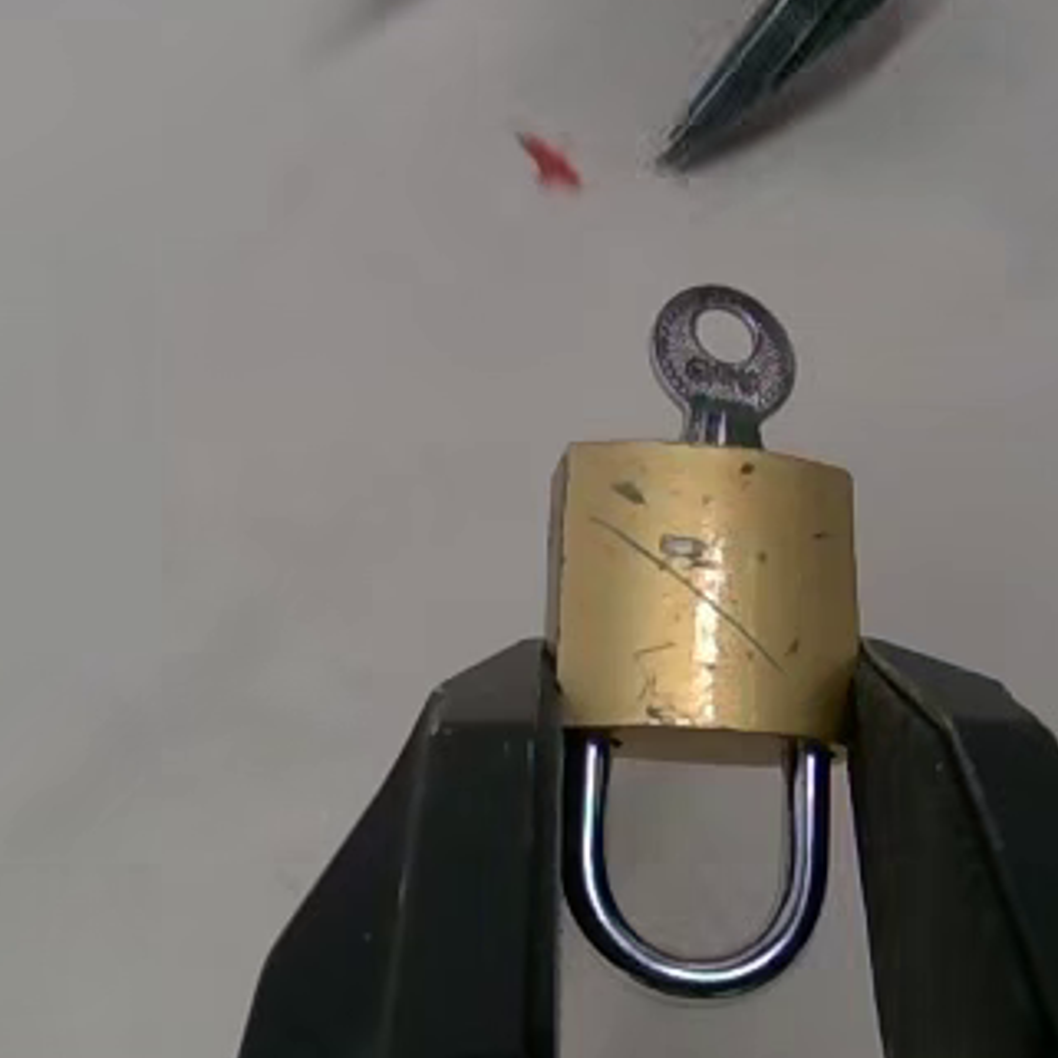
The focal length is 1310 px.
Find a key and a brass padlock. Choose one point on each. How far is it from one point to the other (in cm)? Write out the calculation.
Key: at (716, 360), depth ≈ 10.4 cm
Brass padlock: at (703, 585), depth ≈ 9.4 cm
Gap across the image ≈ 1.8 cm
Depth gap = 10.4 - 9.4 = 1.0 cm
Total distance = sqrt(gap across the image^2 + depth gap^2) = sqrt(1.8^2 + 1.0^2) = 2.1 cm
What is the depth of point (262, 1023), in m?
0.064
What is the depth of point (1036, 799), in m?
0.072
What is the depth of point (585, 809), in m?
0.095
